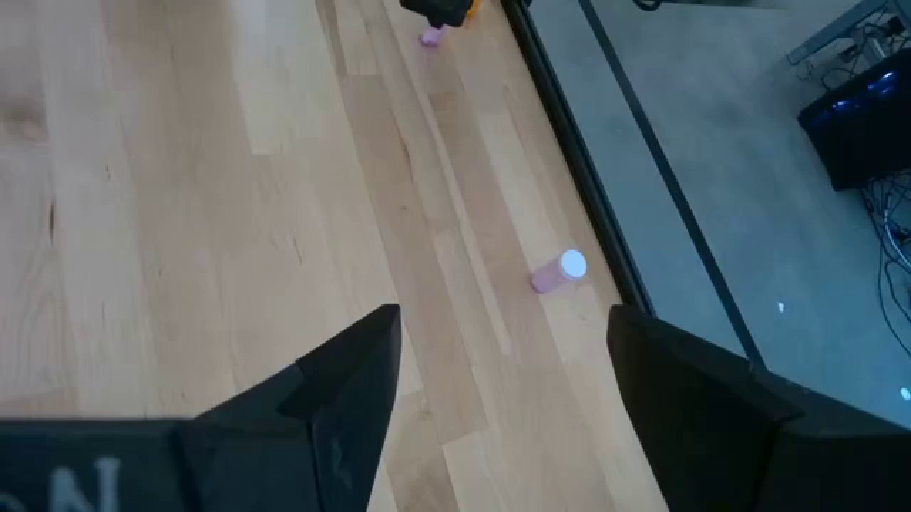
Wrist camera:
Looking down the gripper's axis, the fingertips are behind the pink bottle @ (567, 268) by twenty-nine centimetres.
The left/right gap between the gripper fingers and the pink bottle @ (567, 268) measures nine centimetres right.
